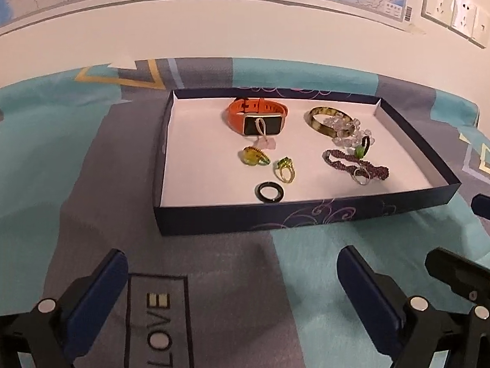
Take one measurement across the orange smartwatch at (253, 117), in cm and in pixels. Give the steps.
Real size ≈ 6.6 cm
Endpoints: (225, 114), (285, 121)
Size in the image = √((285 - 225)² + (121 - 114)²) = 60 px
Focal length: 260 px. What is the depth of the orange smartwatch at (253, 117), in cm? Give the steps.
Distance from the camera = focal length · real size / size in the image = 260 · 6.6 / 60 = 28.6 cm
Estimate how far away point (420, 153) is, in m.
0.259
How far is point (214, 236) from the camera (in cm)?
18.4
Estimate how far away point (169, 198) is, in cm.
20.6
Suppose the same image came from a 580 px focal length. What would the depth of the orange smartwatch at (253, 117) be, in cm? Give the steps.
Distance from the camera = focal length · real size / size in the image = 580 · 6.6 / 60 = 63.8 cm
